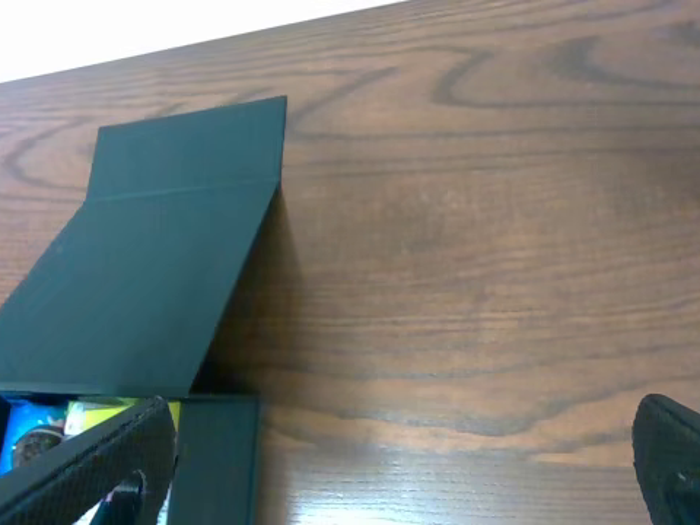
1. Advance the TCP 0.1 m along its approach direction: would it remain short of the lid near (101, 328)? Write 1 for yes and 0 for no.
1
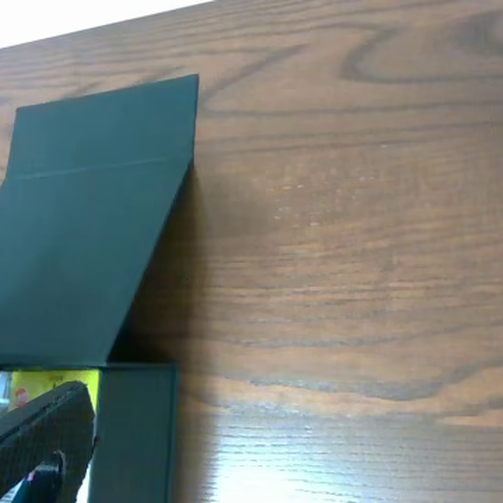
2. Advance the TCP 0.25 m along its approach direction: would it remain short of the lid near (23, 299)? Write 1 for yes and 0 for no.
0
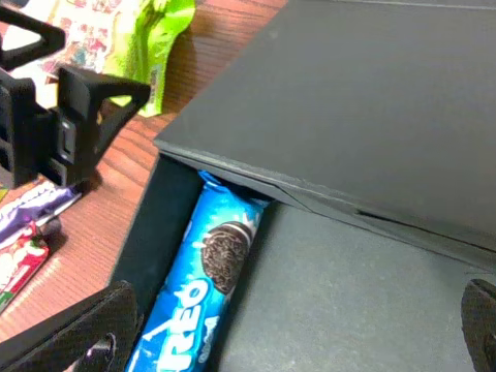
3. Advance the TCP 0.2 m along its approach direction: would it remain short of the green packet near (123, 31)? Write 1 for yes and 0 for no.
1
